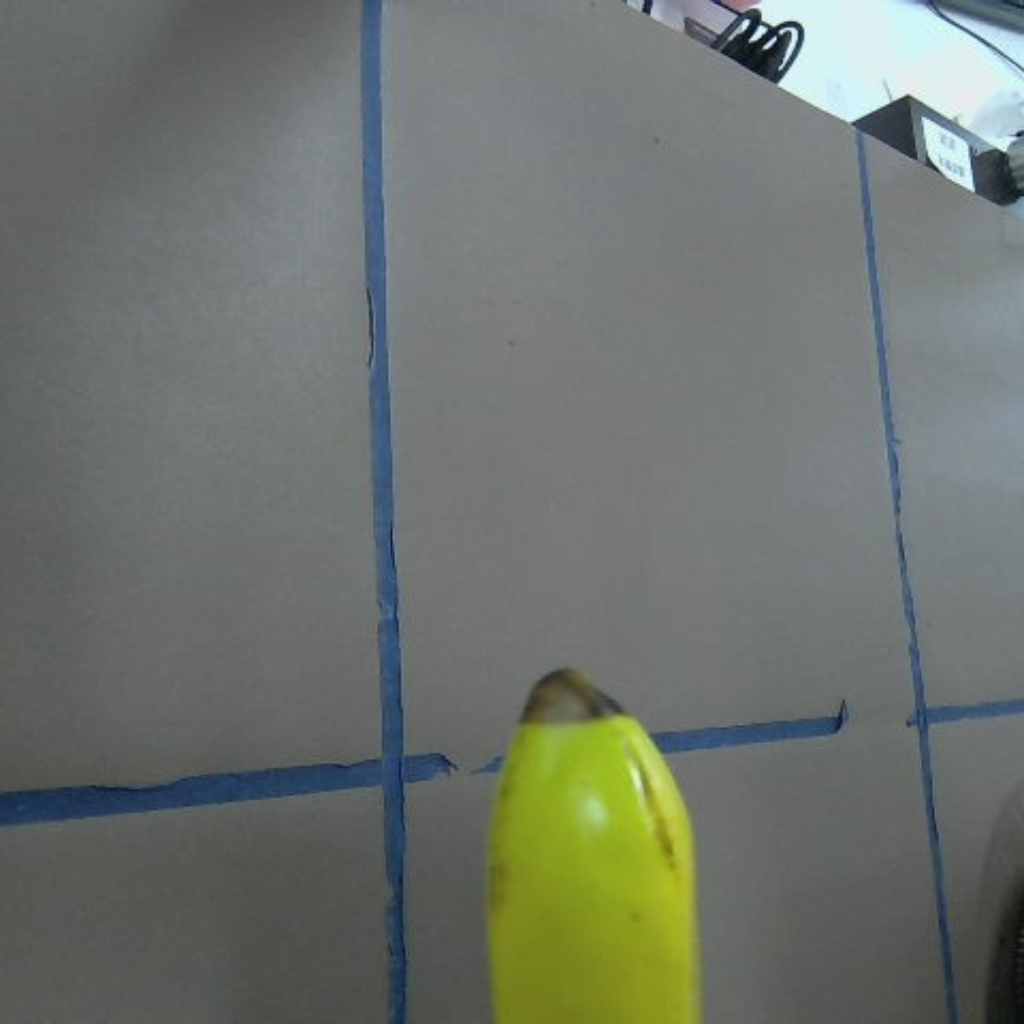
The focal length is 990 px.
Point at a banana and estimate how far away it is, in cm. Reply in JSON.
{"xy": [592, 929], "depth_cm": 18.8}
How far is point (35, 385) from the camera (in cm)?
32.3
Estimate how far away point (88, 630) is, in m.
0.321
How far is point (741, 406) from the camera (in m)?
0.553
